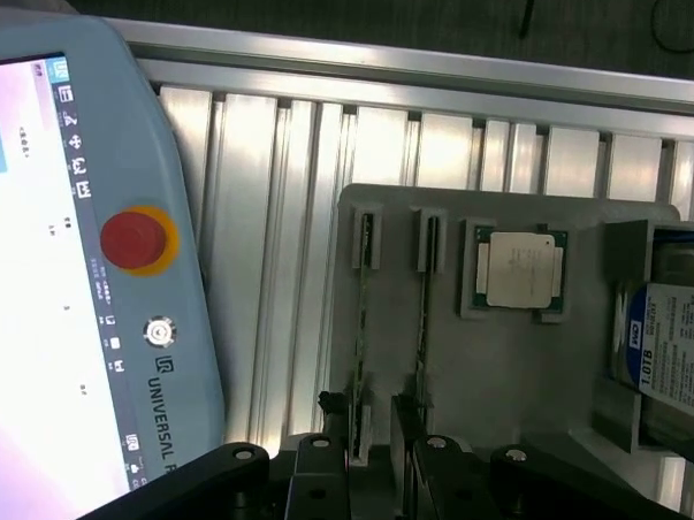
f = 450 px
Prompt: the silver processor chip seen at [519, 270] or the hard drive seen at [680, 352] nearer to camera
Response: The closer one is the hard drive.

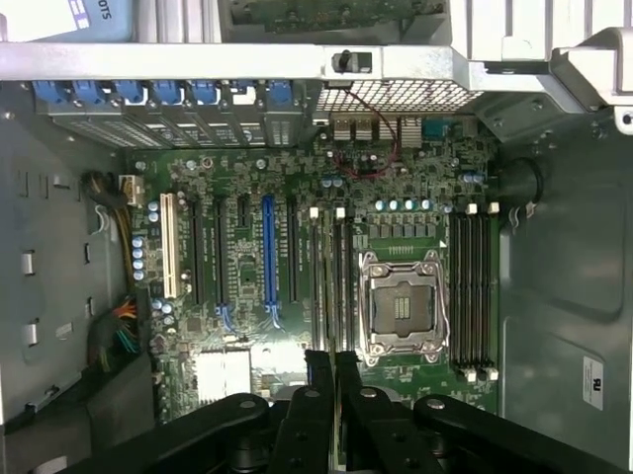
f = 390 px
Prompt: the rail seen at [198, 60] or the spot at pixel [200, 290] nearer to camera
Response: The closer one is the rail seen at [198, 60].

